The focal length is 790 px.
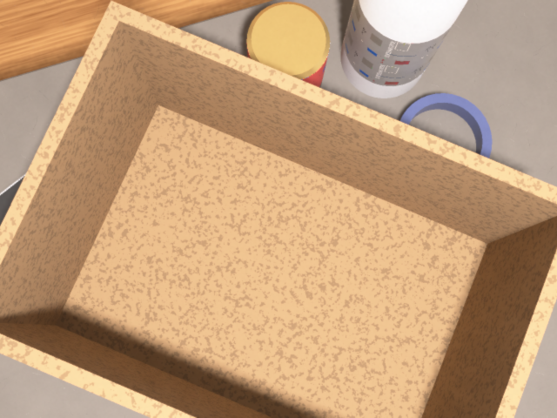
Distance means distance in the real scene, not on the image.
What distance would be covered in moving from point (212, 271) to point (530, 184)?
0.329m

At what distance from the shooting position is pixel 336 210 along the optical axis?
781 mm

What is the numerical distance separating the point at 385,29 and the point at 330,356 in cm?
31.5

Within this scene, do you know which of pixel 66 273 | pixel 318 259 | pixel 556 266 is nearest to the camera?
pixel 556 266

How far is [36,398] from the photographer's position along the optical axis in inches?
29.58

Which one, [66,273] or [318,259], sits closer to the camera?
[66,273]

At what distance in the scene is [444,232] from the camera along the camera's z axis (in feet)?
2.558

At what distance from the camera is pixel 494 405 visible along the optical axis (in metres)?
0.553

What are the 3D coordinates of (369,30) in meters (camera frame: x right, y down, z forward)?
(0.077, -0.150, 0.664)

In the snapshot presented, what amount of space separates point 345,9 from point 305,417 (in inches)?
16.29

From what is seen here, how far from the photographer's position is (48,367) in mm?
541

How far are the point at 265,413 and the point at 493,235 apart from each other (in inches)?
10.76

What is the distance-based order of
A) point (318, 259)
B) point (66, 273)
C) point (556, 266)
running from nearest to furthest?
1. point (556, 266)
2. point (66, 273)
3. point (318, 259)

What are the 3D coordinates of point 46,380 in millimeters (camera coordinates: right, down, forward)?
(-220, 162, 754)

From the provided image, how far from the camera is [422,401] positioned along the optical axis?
2.473ft

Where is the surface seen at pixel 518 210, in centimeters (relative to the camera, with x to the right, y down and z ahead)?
(19.0, 0.1, 62.1)

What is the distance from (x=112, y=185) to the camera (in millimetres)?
751

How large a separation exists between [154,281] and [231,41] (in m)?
0.256

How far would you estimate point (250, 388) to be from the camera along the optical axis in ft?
2.471

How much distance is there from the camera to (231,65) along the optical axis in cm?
57.7

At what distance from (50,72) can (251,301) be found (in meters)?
0.307
